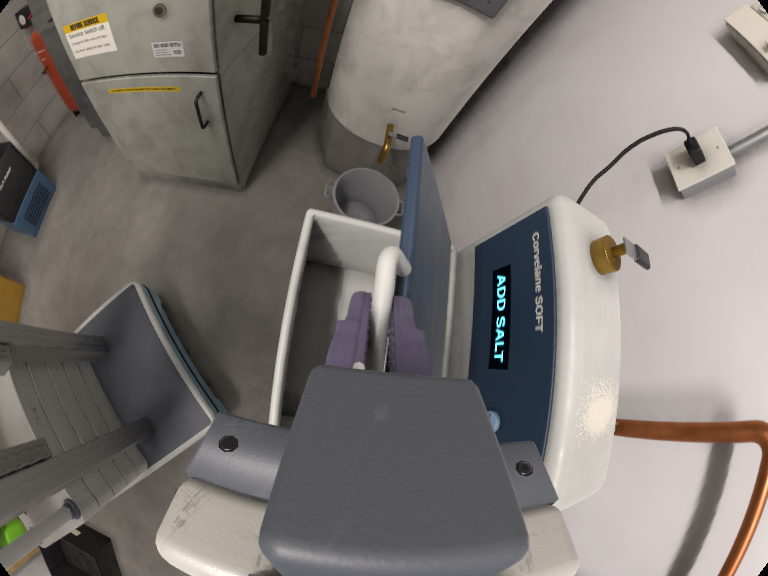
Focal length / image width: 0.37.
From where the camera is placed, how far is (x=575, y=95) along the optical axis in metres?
0.472

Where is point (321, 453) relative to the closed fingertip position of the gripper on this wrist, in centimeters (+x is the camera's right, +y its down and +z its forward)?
(-0.6, 1.0, -13.7)

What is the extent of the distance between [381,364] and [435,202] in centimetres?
19.4

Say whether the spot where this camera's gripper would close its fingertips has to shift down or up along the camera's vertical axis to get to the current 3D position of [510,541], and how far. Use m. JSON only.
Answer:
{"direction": "down", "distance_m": 0.017}

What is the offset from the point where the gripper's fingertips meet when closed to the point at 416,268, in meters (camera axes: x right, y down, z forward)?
(0.025, -0.025, 0.033)

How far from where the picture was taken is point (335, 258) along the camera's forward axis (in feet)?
1.769

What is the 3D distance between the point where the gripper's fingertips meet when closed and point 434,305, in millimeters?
127

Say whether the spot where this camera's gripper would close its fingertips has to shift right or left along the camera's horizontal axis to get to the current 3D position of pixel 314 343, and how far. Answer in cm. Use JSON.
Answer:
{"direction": "left", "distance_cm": 13.5}

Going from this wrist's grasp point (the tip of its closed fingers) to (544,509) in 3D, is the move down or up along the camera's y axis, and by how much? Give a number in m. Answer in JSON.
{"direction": "down", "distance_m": 0.036}

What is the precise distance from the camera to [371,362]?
139 millimetres

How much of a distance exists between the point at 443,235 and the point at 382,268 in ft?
0.675

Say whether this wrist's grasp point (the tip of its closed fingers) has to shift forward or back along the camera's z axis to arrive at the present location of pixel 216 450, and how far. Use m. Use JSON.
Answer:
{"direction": "back", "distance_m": 0.122}

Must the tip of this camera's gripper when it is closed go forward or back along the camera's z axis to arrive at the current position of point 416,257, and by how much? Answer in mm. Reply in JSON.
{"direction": "forward", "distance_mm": 32}

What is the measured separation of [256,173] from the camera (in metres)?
1.109

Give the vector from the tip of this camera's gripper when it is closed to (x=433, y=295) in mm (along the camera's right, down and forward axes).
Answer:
(50, -4, 107)

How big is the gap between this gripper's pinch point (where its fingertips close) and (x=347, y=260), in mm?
386

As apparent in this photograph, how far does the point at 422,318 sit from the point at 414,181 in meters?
0.109

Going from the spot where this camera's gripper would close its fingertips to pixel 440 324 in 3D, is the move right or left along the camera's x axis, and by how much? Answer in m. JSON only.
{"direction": "right", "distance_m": 0.069}

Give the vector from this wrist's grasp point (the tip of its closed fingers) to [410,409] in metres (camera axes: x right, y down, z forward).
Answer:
(0.006, 0.008, -0.127)

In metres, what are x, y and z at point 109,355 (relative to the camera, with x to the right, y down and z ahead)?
(-0.892, 0.219, 0.598)
